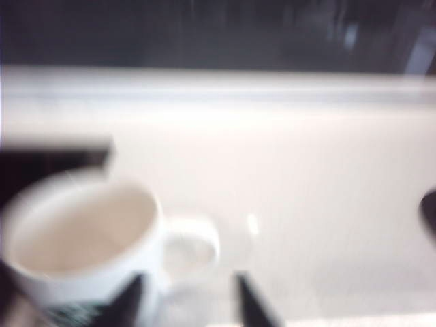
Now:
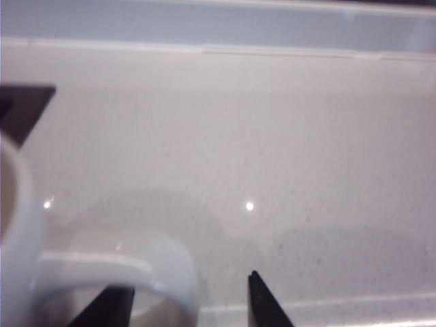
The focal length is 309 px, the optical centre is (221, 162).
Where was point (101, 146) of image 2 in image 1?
[149, 177]
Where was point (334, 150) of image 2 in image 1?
[300, 178]
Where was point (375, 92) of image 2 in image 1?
[335, 134]
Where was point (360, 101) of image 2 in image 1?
[323, 142]
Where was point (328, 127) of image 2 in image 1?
[298, 161]
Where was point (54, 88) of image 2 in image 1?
[112, 138]
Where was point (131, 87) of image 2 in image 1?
[163, 135]
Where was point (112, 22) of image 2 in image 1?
[147, 88]
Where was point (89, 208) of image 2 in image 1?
hidden
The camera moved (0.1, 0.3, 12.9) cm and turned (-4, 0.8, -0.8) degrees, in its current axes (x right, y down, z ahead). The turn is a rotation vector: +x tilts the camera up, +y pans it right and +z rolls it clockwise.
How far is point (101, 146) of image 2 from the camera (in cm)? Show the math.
Match in image 1: (149, 177)
Lens distortion: small
Without the rotation = (149, 177) rotated by (4, -0.8, 0.8) degrees = (144, 154)
Shift in x = 144 - 101 = 43 px
Pixels from centre = 144 - 221 = -77 px
Depth = (focal length * move right - pixels from centre * move ahead) / shift = (309 * 0.1 - (-77) * 12.9) / 43 = (30.9 - (-993.3)) / 43 = 1024.2 / 43 = 23.8 cm
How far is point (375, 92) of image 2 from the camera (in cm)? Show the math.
Match in image 1: (335, 134)
Lens distortion: small
Without the rotation = (335, 134) rotated by (4, -0.8, 0.8) degrees = (332, 114)
Shift in x = 332 - 375 = -43 px
Pixels from centre = 332 - 221 = 111 px
Depth = (focal length * move right - pixels from centre * move ahead) / shift = (309 * 0.1 - 111 * 12.9) / (-43) = (30.9 - 1431.9) / (-43) = -1401 / (-43) = 32.6 cm
